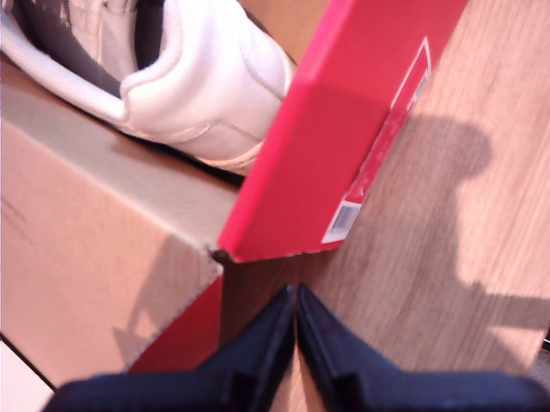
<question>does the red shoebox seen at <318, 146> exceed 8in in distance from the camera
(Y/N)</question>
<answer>N.</answer>
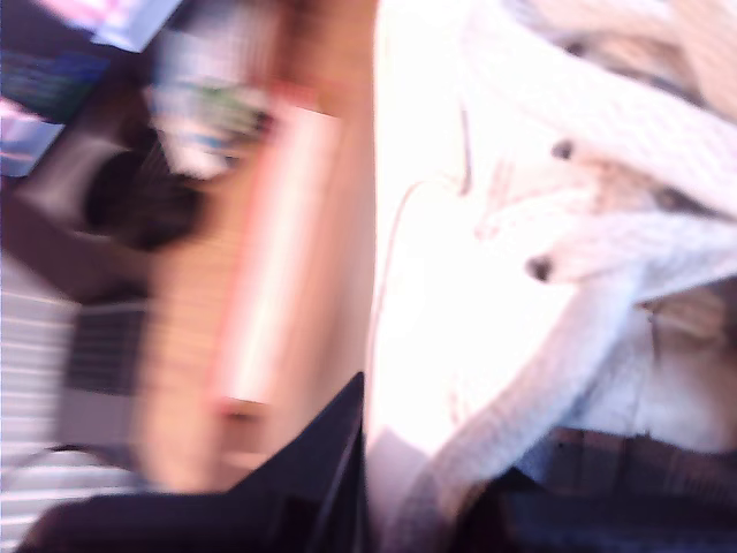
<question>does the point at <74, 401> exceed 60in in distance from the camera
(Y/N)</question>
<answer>N.</answer>
